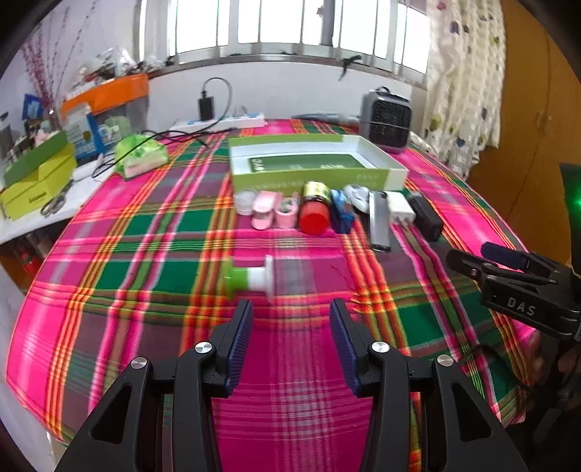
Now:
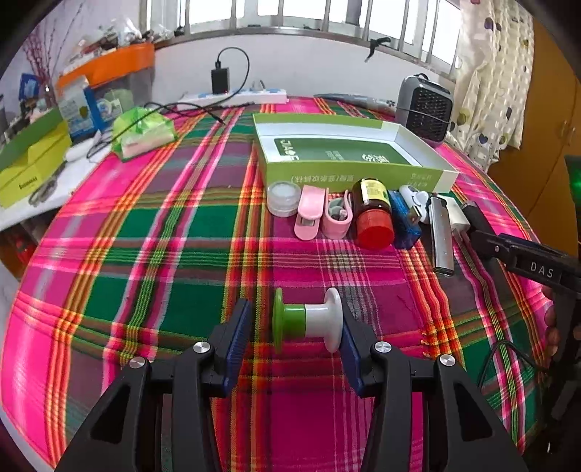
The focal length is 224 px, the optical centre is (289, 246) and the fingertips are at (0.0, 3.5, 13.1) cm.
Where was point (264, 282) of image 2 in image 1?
[226, 258]
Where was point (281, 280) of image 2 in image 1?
[238, 256]
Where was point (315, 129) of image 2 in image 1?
[285, 148]
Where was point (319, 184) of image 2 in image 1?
[276, 190]
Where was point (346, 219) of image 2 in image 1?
[291, 212]
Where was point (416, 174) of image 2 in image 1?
[361, 175]
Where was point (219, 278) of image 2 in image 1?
[196, 257]
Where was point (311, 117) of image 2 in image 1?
[281, 137]
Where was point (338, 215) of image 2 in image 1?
[285, 209]
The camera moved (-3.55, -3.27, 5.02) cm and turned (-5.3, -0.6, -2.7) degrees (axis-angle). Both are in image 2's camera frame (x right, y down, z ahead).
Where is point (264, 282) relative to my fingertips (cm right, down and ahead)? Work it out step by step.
Match in image 1: (226, 258)
Lens distortion: small
With the camera's turn undone = (226, 258) rotated by (5.3, 0.6, 2.7) degrees = (229, 234)
Parallax in y = 234 - 282 = -48 px
Pixels from centre = 234 - 246 = -12 px
Depth = (focal length * move down - pixels from centre * move ahead) / parallax = (224 * (-3.27) - (-12) * 5.02) / (-48) = (-732.48 - (-60.24)) / (-48) = -672.24 / (-48) = 14.0 cm
Right of the camera = (x - centre x) * depth / focal length = (264 - 289) * 14.0 / 224 = -1.6 cm
Down from the camera = (y - centre y) * depth / focal length = (282 - 246) * 14.0 / 224 = 2.2 cm
Offset = (right, down, depth) - fingertips = (-1.6, 2.2, 14.0) - (0.0, 3.5, 13.1) = (-1.6, -1.3, 0.9) cm
Would closing now pinch that exact spot? maybe
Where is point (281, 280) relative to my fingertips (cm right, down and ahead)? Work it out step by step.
Match in image 1: (238, 256)
Lens distortion: small
With the camera's turn undone = (238, 256) rotated by (5.3, 0.6, 2.7) degrees = (241, 233)
Parallax in y = 233 - 280 = -47 px
Pixels from centre = 233 - 246 = -13 px
Depth = (focal length * move down - pixels from centre * move ahead) / parallax = (224 * (-3.27) - (-13) * 5.02) / (-47) = (-732.48 - (-65.26)) / (-47) = -667.22 / (-47) = 14.2 cm
Right of the camera = (x - centre x) * depth / focal length = (281 - 289) * 14.2 / 224 = -0.5 cm
Down from the camera = (y - centre y) * depth / focal length = (280 - 246) * 14.2 / 224 = 2.2 cm
Offset = (right, down, depth) - fingertips = (-0.5, 2.2, 14.2) - (0.0, 3.5, 13.1) = (-0.5, -1.3, 1.1) cm
Would closing now pinch that exact spot? maybe
